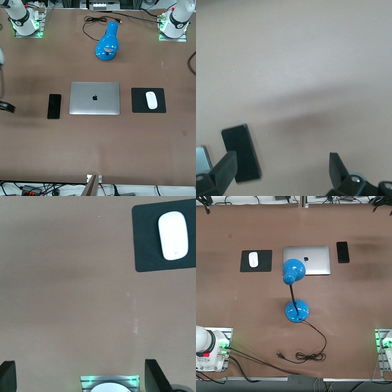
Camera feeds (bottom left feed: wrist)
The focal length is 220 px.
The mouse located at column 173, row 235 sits 0.42 m from the gripper's fingertips.
